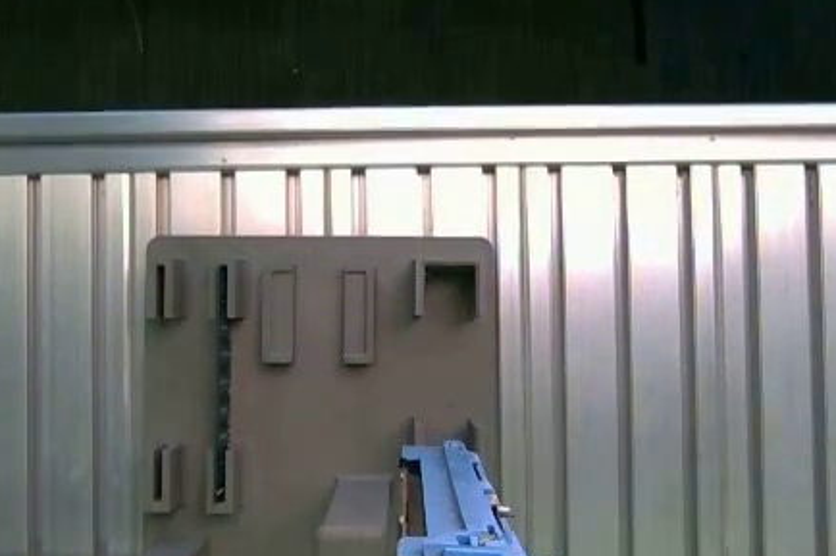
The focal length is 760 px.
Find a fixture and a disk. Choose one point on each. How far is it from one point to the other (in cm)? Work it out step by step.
Fixture: pixel (314, 401), depth ≈ 44.8 cm
Disk: pixel (463, 555), depth ≈ 13.6 cm
Gap in the image plane ≈ 6.8 cm
Depth gap = 44.8 - 13.6 = 31.2 cm
Distance = √(gap in the image plane² + depth gap²) = √(6.8² + 31.2²) = 31.9 cm
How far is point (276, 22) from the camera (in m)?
1.282
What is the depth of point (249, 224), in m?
0.460
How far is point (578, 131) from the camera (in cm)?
46.6
